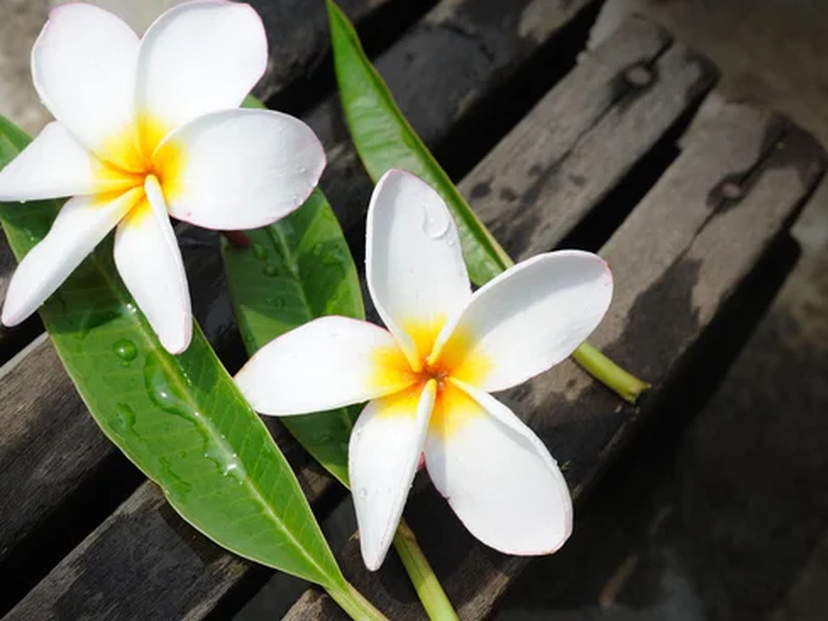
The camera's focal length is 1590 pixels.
The width of the plumeria flower near (439, 374) is 14 centimeters.
The longest measurement of the white petal near (414, 261) is around 7 centimeters.
The white petal near (414, 261) measures 4 centimeters across.
The distance from the elongated green leaf near (168, 401) to the white petal near (414, 261) is 12 centimeters.
